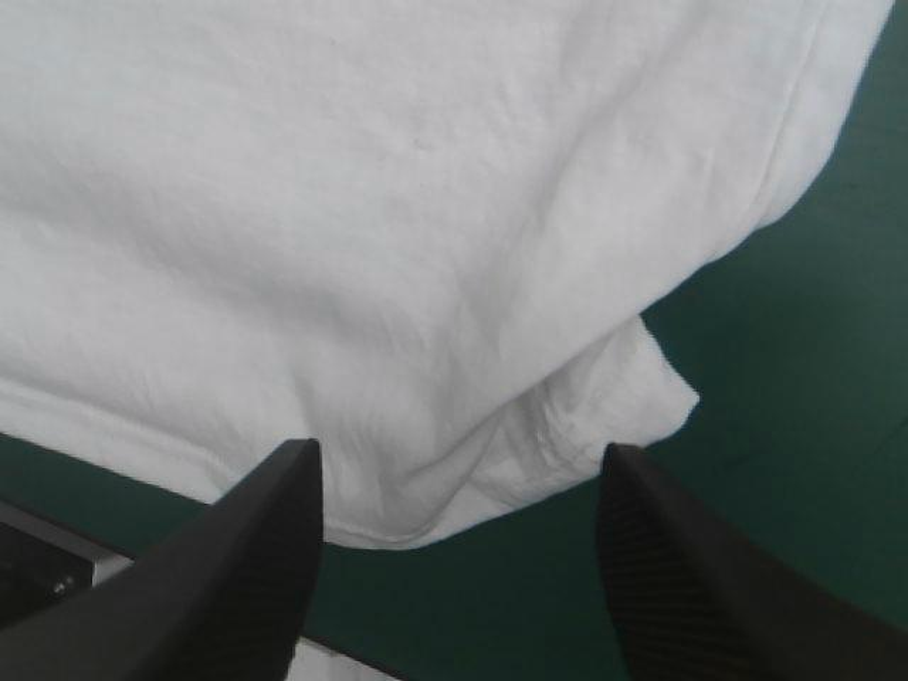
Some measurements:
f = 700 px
the T-shirt located at (369, 241) alignment move from the gripper axis (cm): left by 2.2, then up by 2.6
remaining stroke from the jaw tips to the T-shirt located at (369, 241) (cm): 6.8
